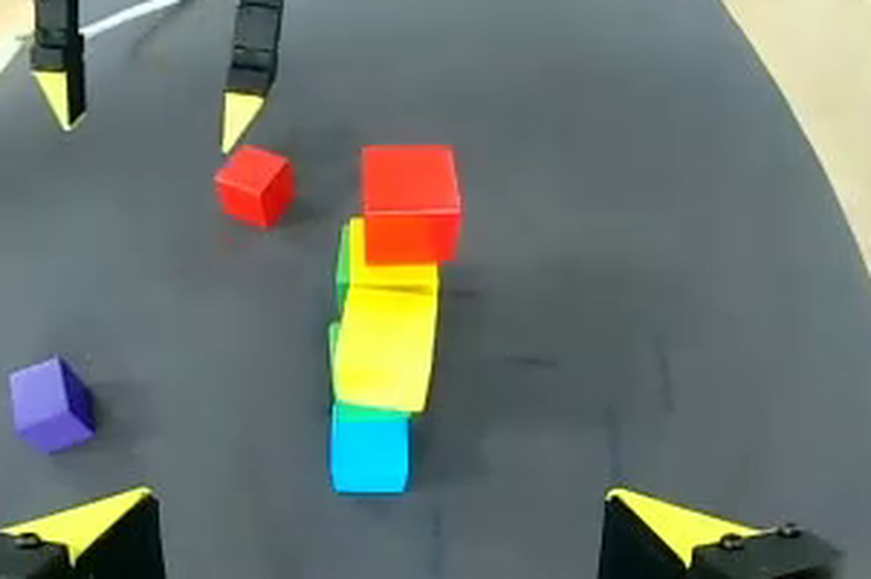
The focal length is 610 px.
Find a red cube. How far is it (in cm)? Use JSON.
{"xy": [415, 198], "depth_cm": 19.1}
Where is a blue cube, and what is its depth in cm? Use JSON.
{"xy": [368, 453], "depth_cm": 23.4}
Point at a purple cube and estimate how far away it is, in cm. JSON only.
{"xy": [53, 415], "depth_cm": 23.2}
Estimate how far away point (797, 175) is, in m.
0.380
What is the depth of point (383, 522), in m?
0.245
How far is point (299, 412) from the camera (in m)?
0.273
